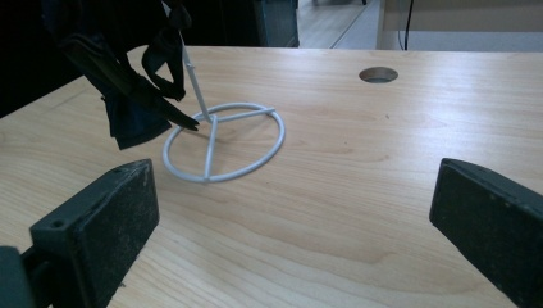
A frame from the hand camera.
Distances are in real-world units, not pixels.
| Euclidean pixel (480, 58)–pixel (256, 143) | 12.7 in |
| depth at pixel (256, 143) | 11.8 in |
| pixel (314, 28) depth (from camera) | 101.0 in |
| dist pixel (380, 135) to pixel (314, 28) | 101.2 in |
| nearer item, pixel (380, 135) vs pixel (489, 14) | pixel (380, 135) |
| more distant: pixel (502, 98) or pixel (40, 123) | pixel (40, 123) |
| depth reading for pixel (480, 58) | 14.4 in |
